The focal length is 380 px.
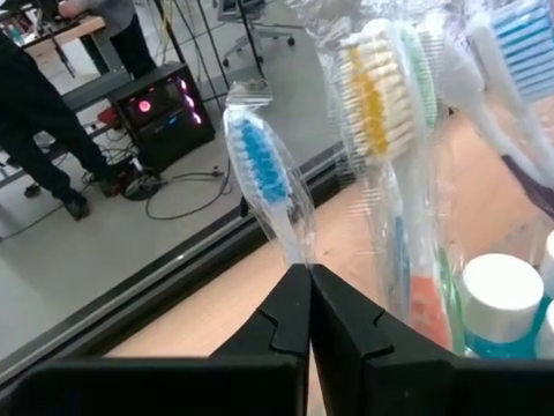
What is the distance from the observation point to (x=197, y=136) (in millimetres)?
2404

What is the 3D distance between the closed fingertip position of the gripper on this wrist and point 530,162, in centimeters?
8.5

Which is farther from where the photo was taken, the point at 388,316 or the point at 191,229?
the point at 191,229

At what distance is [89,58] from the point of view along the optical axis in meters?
2.370

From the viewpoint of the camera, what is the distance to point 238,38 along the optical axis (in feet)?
11.136

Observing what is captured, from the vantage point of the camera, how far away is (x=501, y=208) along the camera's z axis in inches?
10.37

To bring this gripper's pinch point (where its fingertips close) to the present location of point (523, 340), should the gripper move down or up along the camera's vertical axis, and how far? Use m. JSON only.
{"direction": "down", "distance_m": 0.022}

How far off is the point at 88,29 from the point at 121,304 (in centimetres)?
222.7

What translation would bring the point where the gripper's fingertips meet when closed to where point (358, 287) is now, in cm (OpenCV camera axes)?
(4.5, 3.2, 13.6)

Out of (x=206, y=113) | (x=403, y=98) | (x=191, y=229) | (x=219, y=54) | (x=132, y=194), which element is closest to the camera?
(x=403, y=98)

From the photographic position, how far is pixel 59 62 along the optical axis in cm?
207.4

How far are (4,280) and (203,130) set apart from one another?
1.389m

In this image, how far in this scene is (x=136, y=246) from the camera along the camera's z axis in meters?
1.786

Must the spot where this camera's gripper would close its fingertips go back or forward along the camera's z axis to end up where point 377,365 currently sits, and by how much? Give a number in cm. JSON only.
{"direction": "back", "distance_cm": 5.4}

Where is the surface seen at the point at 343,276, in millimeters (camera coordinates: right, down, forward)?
(45, 47, 255)

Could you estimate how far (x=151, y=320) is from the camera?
26.7cm

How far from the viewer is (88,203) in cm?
225.0

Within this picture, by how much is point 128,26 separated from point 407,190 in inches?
101.67

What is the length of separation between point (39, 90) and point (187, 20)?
1.803m

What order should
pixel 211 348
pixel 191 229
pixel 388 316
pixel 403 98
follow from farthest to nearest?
pixel 191 229 > pixel 211 348 > pixel 403 98 > pixel 388 316

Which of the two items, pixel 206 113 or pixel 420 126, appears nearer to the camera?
pixel 420 126

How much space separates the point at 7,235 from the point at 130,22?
59.43 inches

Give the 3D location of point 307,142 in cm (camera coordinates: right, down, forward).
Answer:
(16.5, -35.5, 204.7)

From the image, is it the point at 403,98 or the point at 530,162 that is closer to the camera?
the point at 403,98

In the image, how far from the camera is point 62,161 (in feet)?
8.455

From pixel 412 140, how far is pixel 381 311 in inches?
1.82

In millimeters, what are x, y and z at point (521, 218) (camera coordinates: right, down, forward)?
(164, 7, 252)
